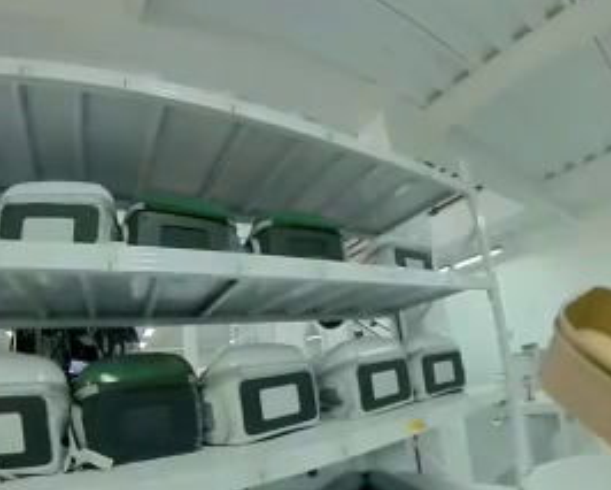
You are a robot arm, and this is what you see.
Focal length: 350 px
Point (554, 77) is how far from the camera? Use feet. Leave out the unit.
6.4
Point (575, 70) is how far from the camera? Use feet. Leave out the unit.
6.1
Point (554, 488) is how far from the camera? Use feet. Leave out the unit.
2.5
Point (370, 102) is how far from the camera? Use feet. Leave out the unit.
6.8
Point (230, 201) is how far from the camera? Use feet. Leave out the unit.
4.4
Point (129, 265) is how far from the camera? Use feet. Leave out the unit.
2.0
